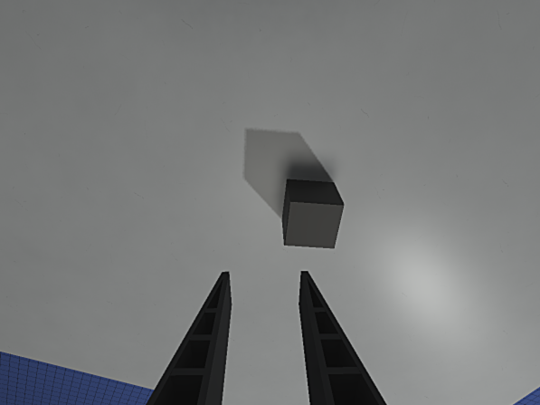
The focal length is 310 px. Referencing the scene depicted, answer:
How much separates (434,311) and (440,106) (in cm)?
25.3

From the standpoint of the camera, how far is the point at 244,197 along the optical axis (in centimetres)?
30.5

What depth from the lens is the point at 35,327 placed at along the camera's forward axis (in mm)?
390

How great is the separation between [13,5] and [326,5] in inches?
9.23

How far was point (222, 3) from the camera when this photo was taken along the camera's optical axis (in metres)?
0.229

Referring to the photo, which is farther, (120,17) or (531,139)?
(531,139)

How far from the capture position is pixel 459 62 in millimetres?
249

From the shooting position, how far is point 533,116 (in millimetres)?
270

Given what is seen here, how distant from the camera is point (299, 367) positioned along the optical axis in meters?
0.432

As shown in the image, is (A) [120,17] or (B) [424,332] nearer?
(A) [120,17]

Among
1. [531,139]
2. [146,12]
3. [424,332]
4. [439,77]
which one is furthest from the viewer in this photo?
[424,332]

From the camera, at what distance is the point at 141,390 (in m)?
1.604

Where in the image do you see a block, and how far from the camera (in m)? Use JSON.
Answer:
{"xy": [311, 214], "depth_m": 0.261}

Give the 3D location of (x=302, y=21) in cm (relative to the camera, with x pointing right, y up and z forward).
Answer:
(2.4, 13.8, 23.5)

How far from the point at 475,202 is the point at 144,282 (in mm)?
369

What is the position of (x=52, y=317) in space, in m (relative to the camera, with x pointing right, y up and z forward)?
(-0.277, -0.146, 0.382)

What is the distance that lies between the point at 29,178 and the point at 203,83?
19.7 centimetres

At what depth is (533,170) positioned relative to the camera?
294 millimetres
